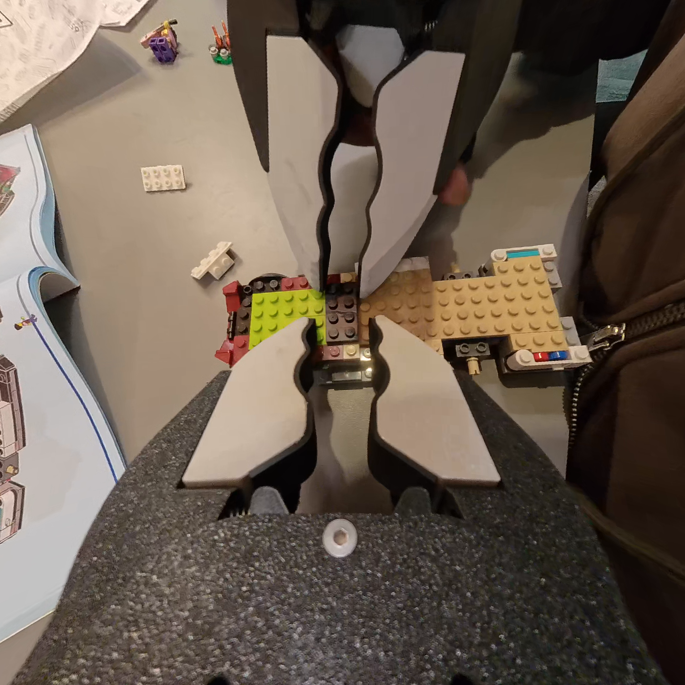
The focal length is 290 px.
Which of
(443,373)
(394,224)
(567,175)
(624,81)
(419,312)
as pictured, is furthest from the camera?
(624,81)

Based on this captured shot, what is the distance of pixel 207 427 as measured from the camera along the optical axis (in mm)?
74

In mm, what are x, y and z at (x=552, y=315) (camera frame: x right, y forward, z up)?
(102, 140, 13)

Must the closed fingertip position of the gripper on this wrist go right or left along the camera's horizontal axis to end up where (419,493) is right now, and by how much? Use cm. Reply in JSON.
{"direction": "right", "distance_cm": 1.6}

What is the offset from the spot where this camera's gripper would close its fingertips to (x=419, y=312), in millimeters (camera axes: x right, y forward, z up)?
(40, 3, 5)

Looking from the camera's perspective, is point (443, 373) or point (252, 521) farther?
point (443, 373)

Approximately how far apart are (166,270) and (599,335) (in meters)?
0.246

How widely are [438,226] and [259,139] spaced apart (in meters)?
0.123

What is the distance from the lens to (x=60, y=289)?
0.189 m

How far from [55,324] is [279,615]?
0.234 metres

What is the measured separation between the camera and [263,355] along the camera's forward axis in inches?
3.96

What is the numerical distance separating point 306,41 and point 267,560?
14.7cm

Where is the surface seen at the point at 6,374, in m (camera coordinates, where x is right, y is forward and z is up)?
(-0.175, 0.150, -0.016)

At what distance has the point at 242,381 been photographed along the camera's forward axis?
3.50 inches

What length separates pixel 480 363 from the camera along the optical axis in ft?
0.504

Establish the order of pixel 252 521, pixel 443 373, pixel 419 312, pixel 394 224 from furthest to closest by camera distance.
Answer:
pixel 419 312 > pixel 394 224 > pixel 443 373 > pixel 252 521

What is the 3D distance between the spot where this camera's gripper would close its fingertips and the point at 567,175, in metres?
0.192

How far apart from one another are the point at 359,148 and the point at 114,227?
0.191 metres

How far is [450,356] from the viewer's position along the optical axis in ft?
0.501

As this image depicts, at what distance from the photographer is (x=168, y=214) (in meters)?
0.211

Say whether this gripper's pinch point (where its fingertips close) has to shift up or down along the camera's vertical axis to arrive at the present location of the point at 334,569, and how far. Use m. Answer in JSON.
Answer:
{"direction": "down", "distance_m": 0.046}

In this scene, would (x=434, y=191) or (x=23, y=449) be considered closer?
(x=434, y=191)

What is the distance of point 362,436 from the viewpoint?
0.490ft

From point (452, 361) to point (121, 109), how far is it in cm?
35.2

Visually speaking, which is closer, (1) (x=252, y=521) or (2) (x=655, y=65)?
(1) (x=252, y=521)

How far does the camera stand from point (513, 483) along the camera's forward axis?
62 millimetres

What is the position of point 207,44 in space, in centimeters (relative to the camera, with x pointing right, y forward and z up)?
(-13.2, 28.1, 29.1)
